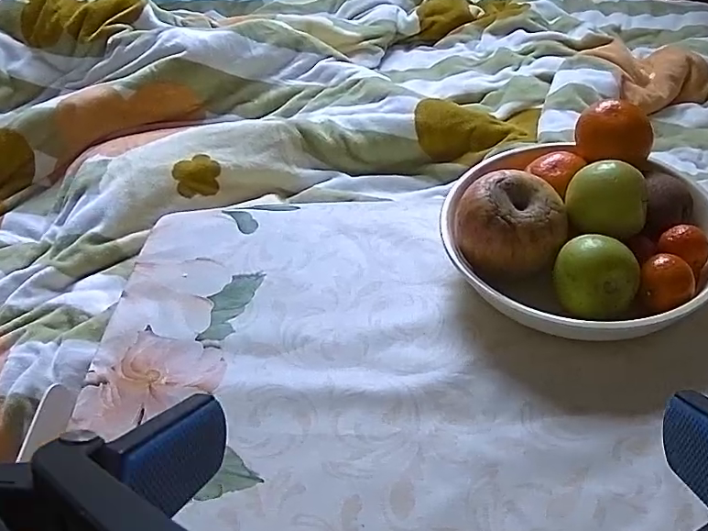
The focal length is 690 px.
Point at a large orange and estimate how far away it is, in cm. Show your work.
Location: (614, 132)
Edge pixels: (574, 129), (652, 135)
Apparent size = sqrt((652 - 574)^2 + (135 - 129)^2) = 78 px
Actual size: about 5.5 cm
Depth = focal length * actual size / apparent size = 690 * 5.5 / 78 = 48.7 cm
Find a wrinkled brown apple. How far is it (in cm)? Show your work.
Location: (508, 225)
Edge pixels: (455, 194), (558, 253)
Apparent size = sqrt((558 - 455)^2 + (253 - 194)^2) = 119 px
Actual size: about 7.3 cm
Depth = focal length * actual size / apparent size = 690 * 7.3 / 119 = 42.3 cm
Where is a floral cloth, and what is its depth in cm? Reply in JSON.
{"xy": [398, 409], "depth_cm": 36.7}
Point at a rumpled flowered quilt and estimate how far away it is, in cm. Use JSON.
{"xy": [169, 135], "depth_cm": 86.1}
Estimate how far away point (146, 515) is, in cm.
7.4
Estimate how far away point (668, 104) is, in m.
0.998
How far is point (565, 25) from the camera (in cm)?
117.4
